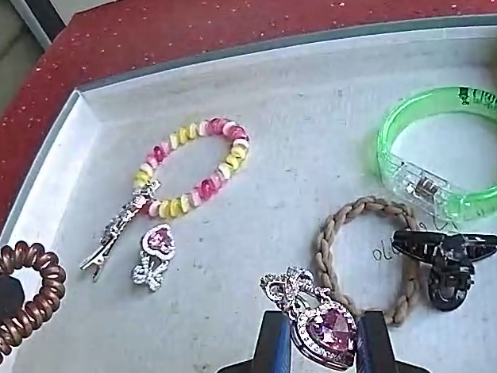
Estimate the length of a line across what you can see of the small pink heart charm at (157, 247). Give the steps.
Actual size ≈ 3.2 cm
Edges: (146, 286), (164, 225)
Size in pixels = sqrt((164 - 146)^2 + (286 - 225)^2) = 64 px
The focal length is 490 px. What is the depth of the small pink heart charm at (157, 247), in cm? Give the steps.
Distance from the camera = focal length * actual size / size in pixels = 490 * 3.2 / 64 = 24.5 cm
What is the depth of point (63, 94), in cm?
38.1
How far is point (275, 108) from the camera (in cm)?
28.1
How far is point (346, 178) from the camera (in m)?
0.24
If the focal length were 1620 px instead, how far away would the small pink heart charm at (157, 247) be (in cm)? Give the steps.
Distance from the camera = focal length * actual size / size in pixels = 1620 * 3.2 / 64 = 81.0 cm
